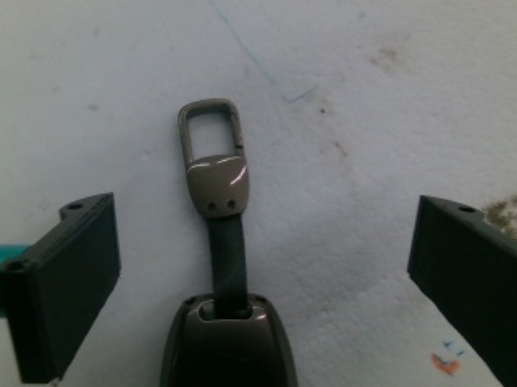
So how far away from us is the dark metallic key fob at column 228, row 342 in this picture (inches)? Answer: 3.9
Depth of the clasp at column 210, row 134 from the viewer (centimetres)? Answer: 12.8
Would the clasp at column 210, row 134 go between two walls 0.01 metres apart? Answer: Nope.
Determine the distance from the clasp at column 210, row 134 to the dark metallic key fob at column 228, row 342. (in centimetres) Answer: 7.1
